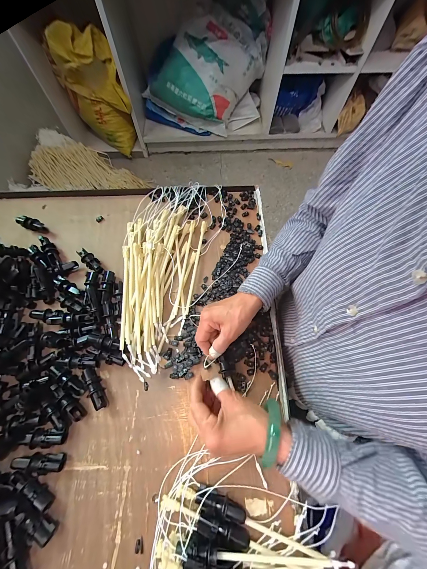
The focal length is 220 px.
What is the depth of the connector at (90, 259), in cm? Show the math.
Edge pixels: (80, 251), (102, 272)
Real span ~ 6.0 cm
Span in pixels = sqrt((102 - 80)**2 + (272 - 251)**2) = 30 px
Distance from the camera = focal length * real span / span in pixels = 220 * 6.0 / 30 = 44.0 cm
